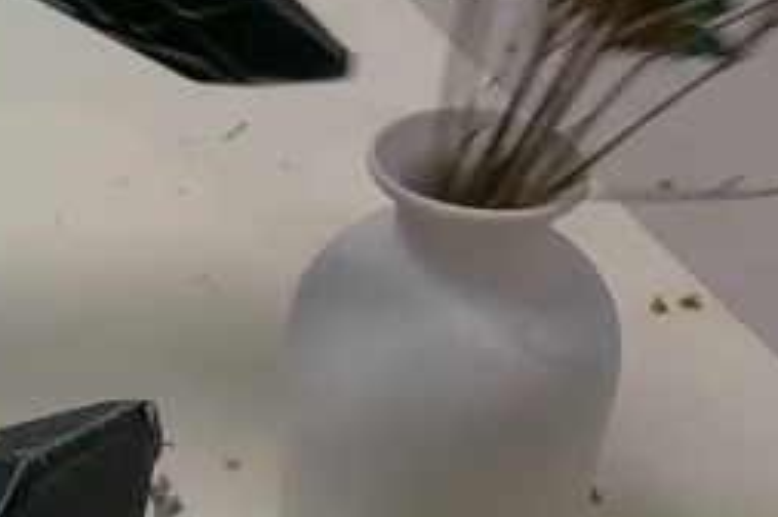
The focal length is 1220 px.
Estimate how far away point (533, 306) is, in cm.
24.9
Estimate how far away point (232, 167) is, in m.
0.502
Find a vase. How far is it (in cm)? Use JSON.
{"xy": [453, 336], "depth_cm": 24.7}
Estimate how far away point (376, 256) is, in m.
0.256
